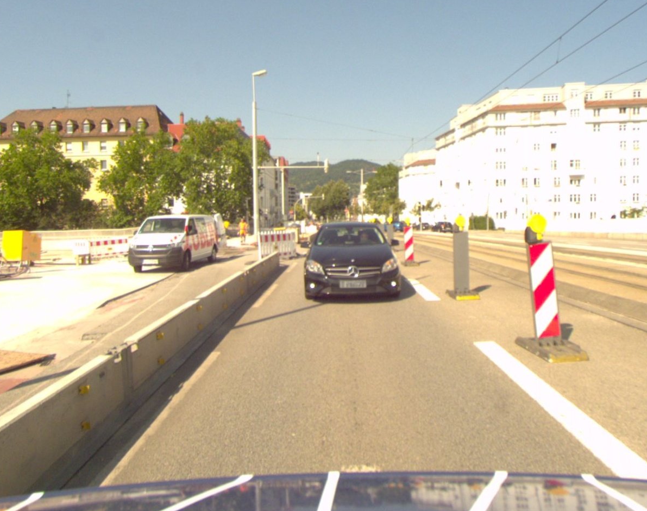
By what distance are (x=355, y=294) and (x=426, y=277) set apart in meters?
4.86

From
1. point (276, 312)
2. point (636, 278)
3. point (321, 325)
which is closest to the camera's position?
point (321, 325)

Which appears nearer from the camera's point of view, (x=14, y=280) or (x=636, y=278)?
(x=636, y=278)

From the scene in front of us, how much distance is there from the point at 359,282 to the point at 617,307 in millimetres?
4038

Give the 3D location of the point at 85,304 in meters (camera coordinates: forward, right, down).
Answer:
(11.03, -5.20, 1.05)

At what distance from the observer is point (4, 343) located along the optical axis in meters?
7.67

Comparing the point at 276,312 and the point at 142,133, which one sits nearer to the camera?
the point at 276,312

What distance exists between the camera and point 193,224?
1813cm

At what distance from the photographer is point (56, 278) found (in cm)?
1632

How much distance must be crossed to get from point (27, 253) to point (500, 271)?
15558mm

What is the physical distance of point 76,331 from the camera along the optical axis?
27.8ft

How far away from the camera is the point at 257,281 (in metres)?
11.3

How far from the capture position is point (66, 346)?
7.39 m

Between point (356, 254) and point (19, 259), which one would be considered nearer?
point (356, 254)

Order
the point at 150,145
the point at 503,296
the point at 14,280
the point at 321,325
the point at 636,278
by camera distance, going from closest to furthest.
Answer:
1. the point at 321,325
2. the point at 503,296
3. the point at 636,278
4. the point at 14,280
5. the point at 150,145

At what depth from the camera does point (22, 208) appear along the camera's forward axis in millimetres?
70444

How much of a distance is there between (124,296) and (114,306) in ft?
3.33

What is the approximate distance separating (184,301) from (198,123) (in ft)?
200

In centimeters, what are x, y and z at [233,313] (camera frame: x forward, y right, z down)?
(865, -155, 98)

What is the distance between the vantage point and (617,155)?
77.3 meters

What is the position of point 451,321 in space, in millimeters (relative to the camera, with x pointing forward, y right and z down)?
(7618, 1968, 995)

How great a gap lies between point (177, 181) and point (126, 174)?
7949 mm

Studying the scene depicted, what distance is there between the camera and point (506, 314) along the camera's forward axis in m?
7.94
